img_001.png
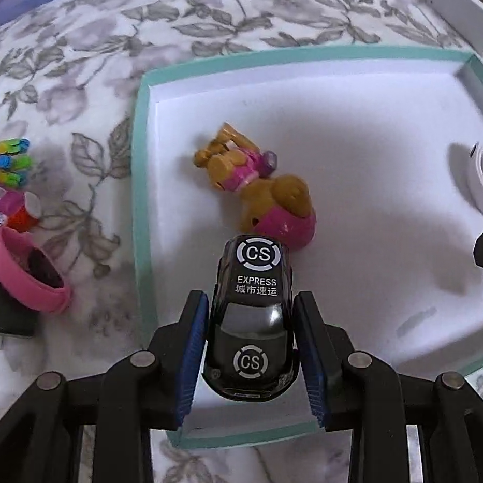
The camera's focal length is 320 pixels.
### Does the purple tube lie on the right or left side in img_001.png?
left

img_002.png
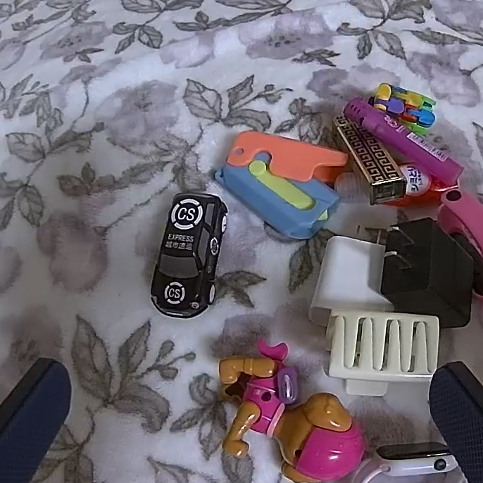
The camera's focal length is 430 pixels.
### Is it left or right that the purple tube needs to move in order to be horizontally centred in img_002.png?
left

